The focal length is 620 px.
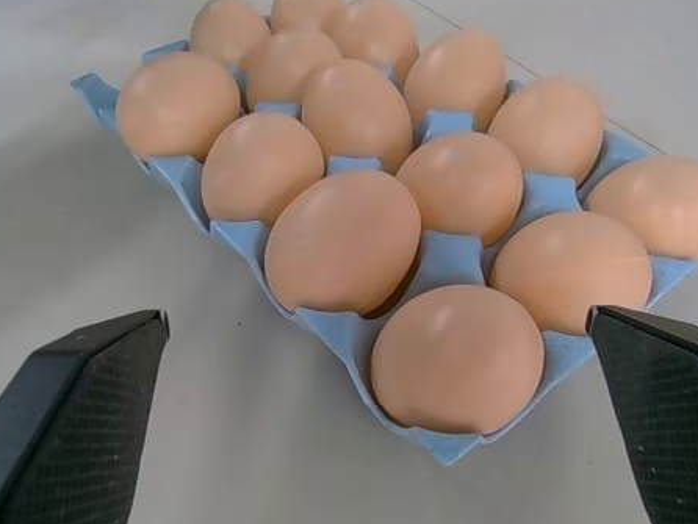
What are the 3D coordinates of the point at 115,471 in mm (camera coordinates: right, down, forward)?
(-30, 27, 79)

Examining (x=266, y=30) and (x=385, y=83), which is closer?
(x=385, y=83)

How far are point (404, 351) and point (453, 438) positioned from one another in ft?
0.080

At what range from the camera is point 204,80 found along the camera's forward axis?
0.239 m

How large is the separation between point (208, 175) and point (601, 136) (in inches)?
5.53

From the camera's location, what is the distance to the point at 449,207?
194mm

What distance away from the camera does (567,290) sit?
0.556ft

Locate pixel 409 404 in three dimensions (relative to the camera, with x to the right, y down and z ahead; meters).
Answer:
(0.015, 0.035, 0.153)

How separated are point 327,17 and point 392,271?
17.2 centimetres

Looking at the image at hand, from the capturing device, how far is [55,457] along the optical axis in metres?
0.063

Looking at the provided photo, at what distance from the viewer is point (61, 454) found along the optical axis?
2.55 inches

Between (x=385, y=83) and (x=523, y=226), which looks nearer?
(x=523, y=226)

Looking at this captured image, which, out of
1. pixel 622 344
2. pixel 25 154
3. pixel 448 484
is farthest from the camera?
pixel 25 154

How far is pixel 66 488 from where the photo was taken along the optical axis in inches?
2.58

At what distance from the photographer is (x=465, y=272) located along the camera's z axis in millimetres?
181

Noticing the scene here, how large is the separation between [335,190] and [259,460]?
0.082m

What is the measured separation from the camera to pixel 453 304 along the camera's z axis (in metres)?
0.157

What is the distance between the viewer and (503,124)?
0.762ft

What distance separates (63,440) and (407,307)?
0.355ft

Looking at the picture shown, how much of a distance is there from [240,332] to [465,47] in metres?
0.146

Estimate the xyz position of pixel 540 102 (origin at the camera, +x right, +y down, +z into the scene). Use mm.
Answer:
(70, -58, 227)

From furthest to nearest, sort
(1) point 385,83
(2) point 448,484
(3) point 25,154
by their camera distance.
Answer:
(3) point 25,154 > (1) point 385,83 > (2) point 448,484

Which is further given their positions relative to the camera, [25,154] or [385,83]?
[25,154]
